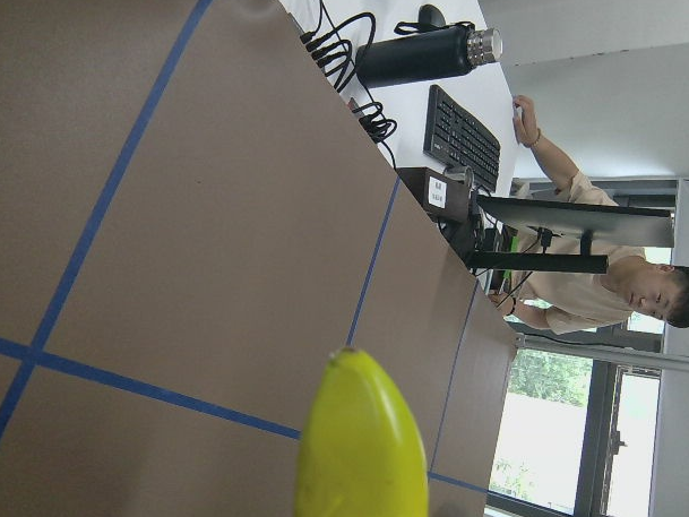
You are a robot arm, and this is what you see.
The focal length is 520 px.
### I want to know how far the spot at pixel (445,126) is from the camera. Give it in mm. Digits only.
1157

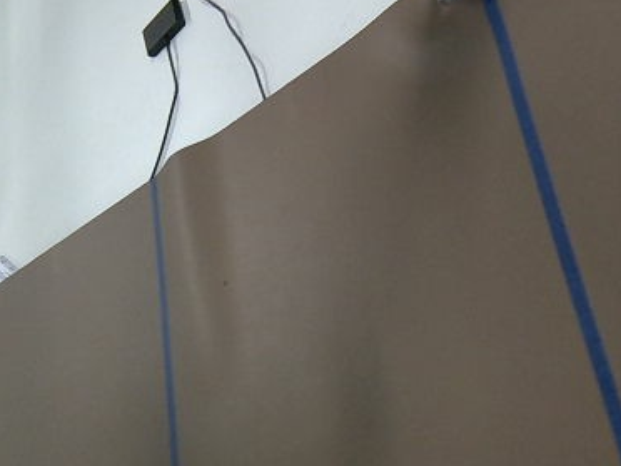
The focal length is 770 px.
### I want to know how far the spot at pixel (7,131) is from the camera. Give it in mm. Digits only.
1327

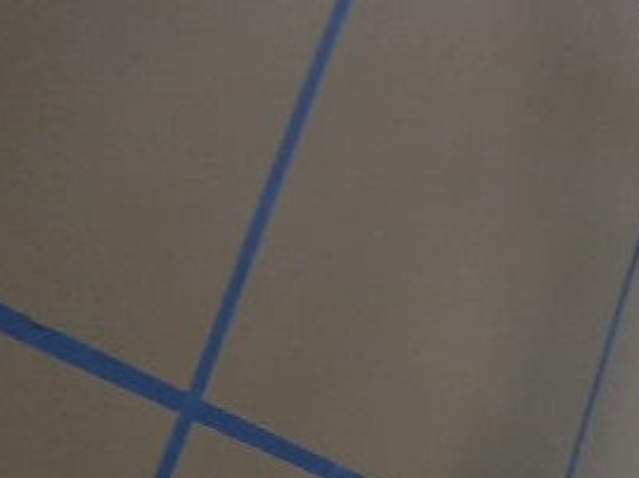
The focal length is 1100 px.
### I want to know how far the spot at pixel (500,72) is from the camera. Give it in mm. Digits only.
666

